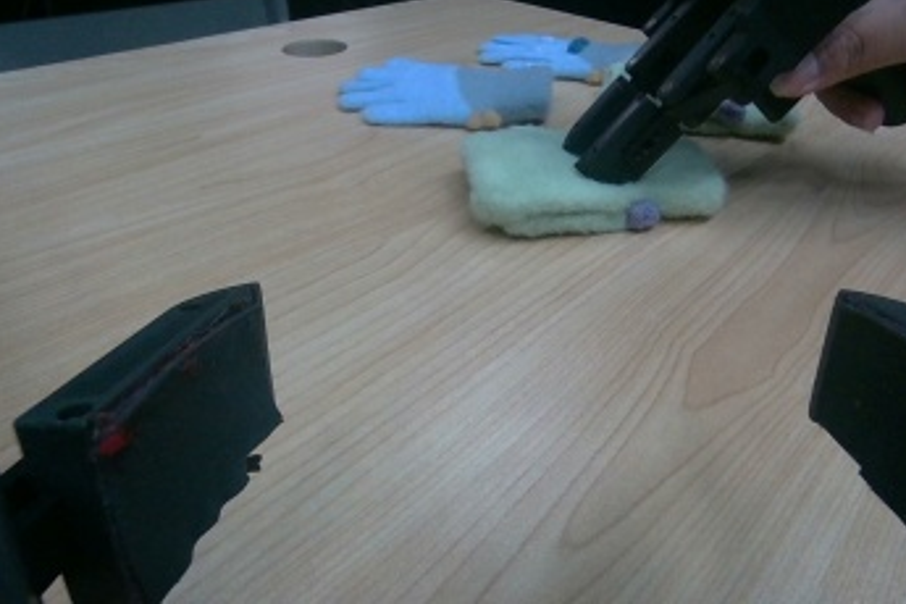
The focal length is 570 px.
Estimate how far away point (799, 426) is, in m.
0.162
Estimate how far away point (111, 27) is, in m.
1.386
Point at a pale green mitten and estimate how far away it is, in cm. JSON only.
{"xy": [523, 190], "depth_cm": 22.6}
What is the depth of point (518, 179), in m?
0.230
